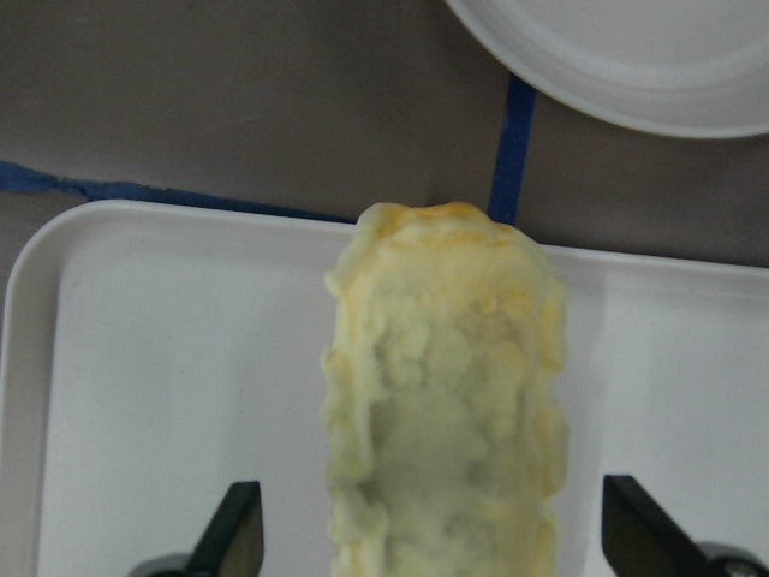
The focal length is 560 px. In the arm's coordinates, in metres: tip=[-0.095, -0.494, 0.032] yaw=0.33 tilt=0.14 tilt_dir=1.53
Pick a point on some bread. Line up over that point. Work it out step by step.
Bread: at (440, 397)
Where the gripper would land: (428, 489)
Offset right in the image ≈ 0.002 m
Offset up in the image ≈ 0.029 m
Image right, in the arm's axes = (cos(yaw), sin(yaw)) = (cos(0.33), sin(0.33)) = (0.946, 0.324)
Image up, in the arm's axes = (-sin(yaw), cos(yaw)) = (-0.324, 0.946)
Move = offset right * image right + offset up * image up = 0.002 * (0.946, 0.324) + 0.029 * (-0.324, 0.946) = (-0.008, 0.028) m
New position = tip + move = (-0.095, -0.494) + (-0.008, 0.028) = (-0.103, -0.466) m
Length of the move = sqrt((-0.008)^2 + 0.028^2) = 0.029 m
Lined up before moving (within 0.02 m)? 0.029 >= 0.02, so no
